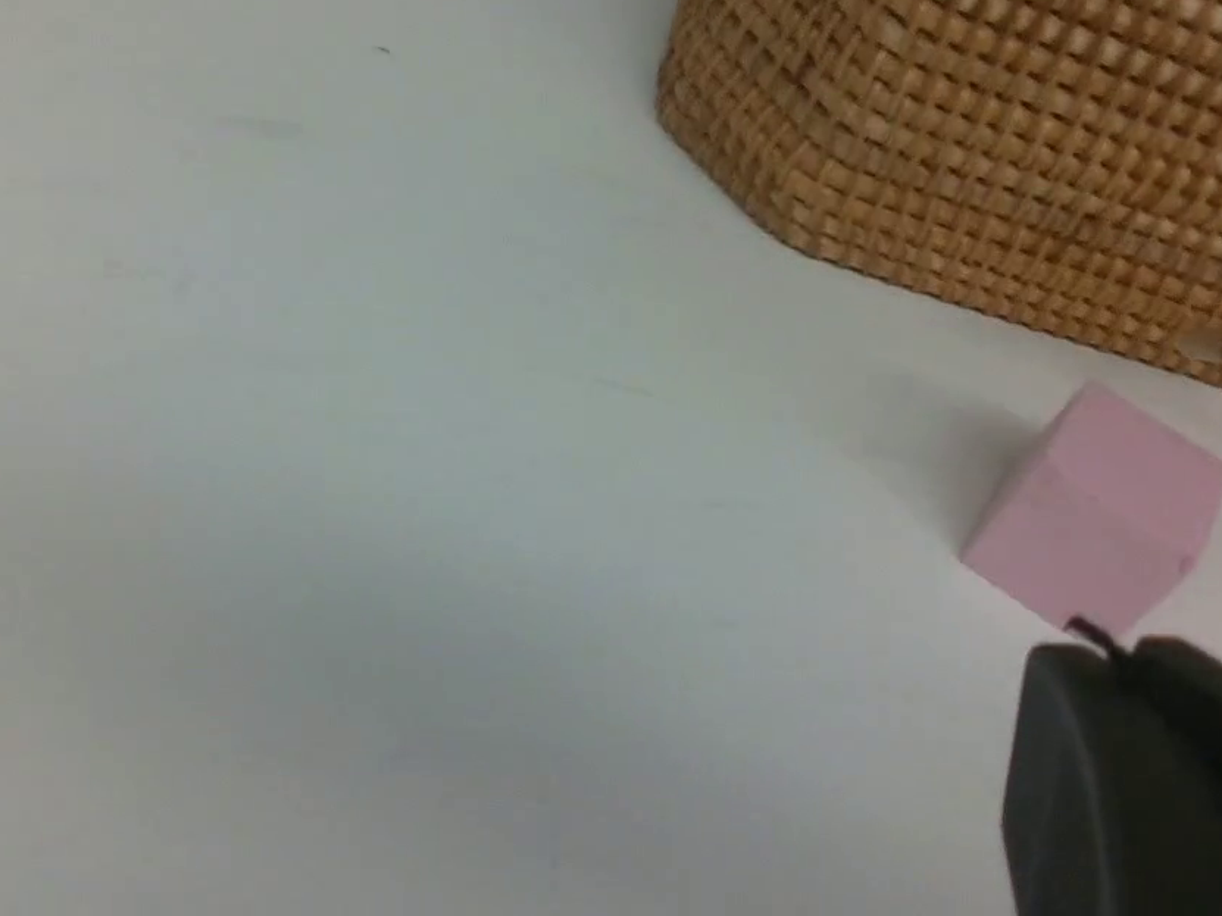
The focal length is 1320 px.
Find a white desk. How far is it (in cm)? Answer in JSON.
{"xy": [230, 444], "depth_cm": 24.1}
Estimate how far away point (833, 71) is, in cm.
30.5
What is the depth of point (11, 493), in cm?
22.0
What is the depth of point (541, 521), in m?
0.251
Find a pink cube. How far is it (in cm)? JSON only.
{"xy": [1097, 512], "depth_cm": 25.3}
